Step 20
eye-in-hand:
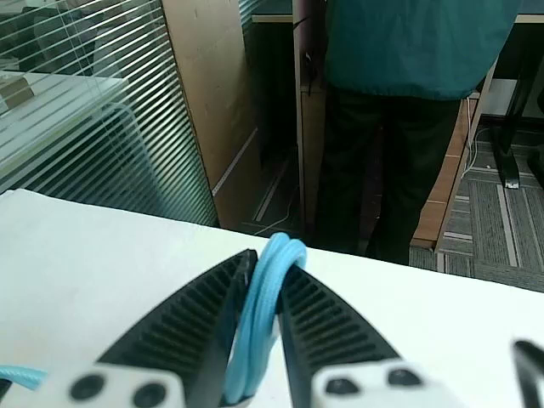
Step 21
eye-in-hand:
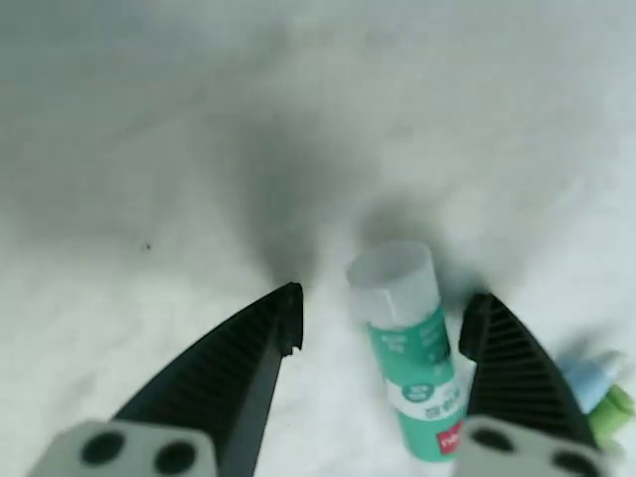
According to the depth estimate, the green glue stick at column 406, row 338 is 12 cm from the camera.
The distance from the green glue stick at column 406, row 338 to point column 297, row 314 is 3 cm.
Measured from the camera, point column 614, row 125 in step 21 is 11 cm away.
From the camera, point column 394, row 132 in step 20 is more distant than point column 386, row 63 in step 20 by 20 cm.
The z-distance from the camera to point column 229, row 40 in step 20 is 145 cm.
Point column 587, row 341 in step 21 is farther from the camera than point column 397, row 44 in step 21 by 3 cm.
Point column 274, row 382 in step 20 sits 40 cm from the camera.
